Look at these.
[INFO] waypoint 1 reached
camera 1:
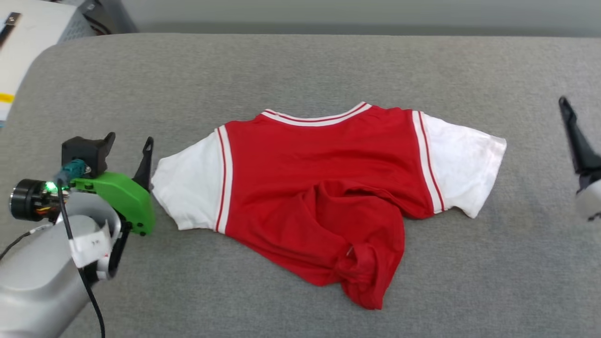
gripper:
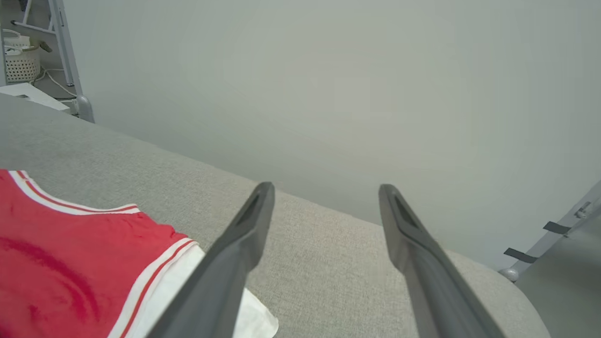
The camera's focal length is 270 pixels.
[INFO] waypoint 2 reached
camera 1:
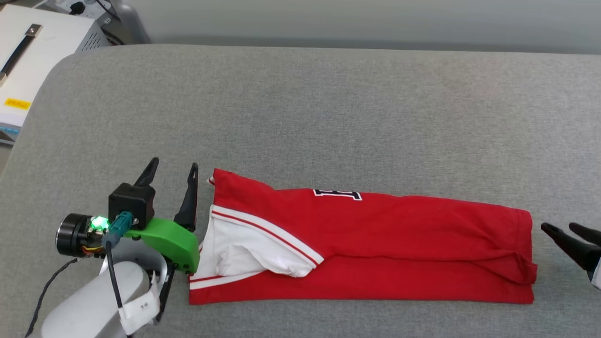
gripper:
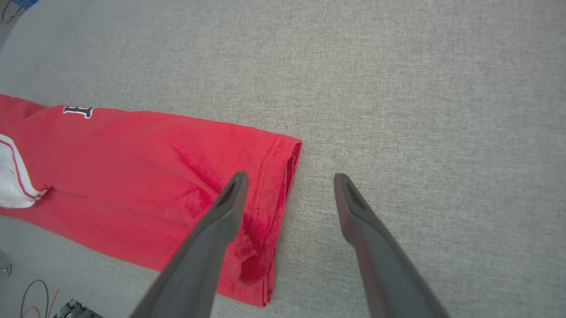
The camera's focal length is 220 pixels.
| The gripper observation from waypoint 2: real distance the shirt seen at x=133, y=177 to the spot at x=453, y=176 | 0.24 m |
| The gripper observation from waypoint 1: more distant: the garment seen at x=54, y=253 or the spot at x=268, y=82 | the spot at x=268, y=82 |
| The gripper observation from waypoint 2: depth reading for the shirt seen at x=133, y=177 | 0.18 m |
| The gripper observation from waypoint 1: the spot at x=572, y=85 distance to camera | 0.37 m |
